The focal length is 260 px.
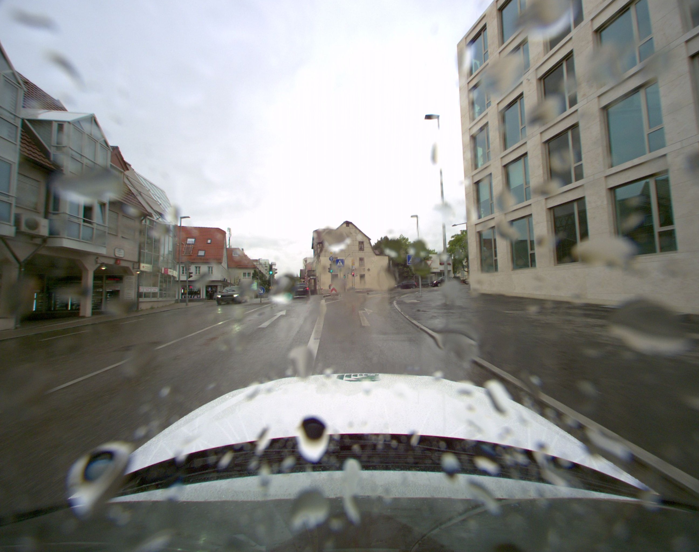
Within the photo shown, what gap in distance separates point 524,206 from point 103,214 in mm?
23143

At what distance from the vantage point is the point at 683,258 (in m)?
9.49

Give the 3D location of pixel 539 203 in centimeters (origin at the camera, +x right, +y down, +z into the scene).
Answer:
(1049, -398, 1481)

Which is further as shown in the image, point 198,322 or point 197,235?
point 197,235

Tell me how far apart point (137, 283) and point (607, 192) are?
2578cm

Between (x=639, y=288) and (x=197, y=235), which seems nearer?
(x=639, y=288)

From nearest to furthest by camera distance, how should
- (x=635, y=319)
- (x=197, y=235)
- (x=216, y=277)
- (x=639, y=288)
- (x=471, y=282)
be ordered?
1. (x=635, y=319)
2. (x=639, y=288)
3. (x=471, y=282)
4. (x=216, y=277)
5. (x=197, y=235)

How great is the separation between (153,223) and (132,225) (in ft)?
8.50

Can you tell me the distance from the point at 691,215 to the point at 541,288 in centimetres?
624

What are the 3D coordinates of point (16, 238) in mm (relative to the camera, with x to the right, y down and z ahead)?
(-12435, -1305, 9626)

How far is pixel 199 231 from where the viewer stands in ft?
145

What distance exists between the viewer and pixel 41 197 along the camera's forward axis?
1077 cm

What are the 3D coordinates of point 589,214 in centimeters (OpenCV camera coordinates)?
(1112, -280, 1238)

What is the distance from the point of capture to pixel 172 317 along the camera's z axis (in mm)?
11806

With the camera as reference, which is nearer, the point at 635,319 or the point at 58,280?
the point at 635,319

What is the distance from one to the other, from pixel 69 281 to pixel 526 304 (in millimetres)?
30248

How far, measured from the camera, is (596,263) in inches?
477

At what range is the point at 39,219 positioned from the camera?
33.5ft

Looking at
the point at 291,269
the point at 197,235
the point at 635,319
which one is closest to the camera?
the point at 635,319

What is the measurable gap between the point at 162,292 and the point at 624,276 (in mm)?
27463

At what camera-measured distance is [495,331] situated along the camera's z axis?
268 inches

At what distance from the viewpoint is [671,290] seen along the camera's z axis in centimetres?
978

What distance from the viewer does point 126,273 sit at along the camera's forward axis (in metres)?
16.3
